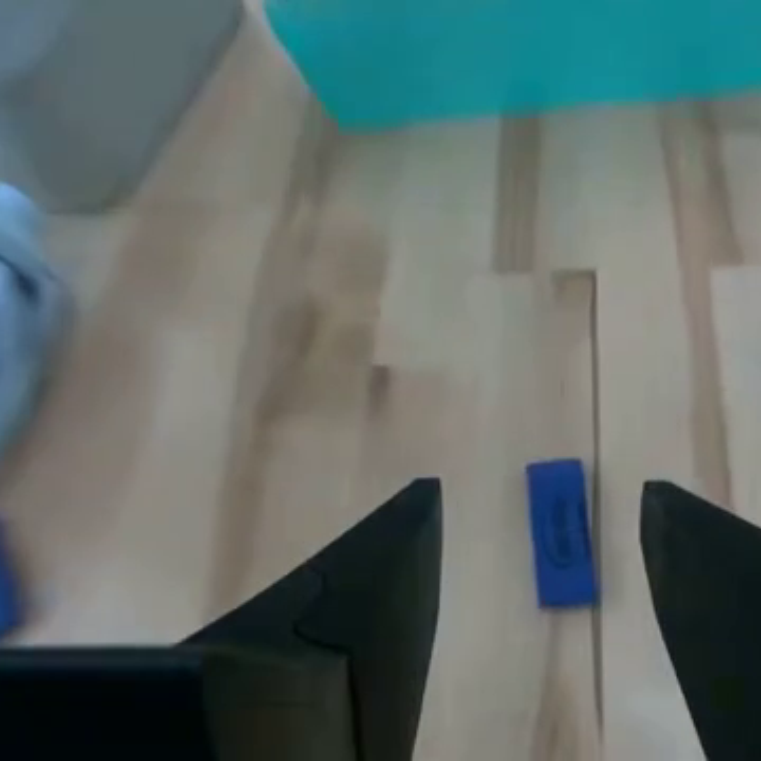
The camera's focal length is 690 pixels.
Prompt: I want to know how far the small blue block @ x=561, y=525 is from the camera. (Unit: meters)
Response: About 0.218 meters from the camera.

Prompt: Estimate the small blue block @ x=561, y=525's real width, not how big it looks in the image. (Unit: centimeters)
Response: Best guess: 1.7 centimeters.

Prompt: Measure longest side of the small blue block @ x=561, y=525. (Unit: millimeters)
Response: Looks like 47 millimeters.

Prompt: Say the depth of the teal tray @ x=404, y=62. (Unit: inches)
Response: Maybe 12.2 inches.

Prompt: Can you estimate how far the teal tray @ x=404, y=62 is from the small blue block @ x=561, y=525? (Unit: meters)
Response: Roughly 0.221 meters in a straight line.

